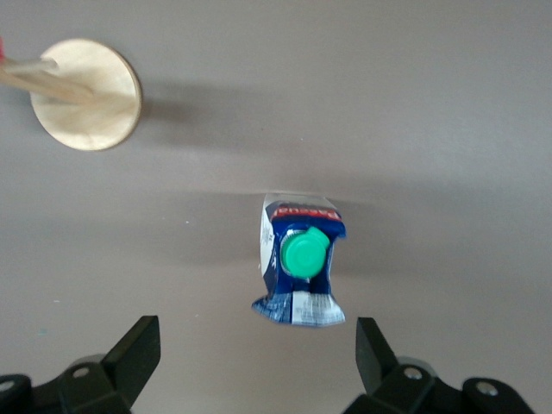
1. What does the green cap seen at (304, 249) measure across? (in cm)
3.2 cm
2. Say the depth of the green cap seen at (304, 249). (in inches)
9.1 in
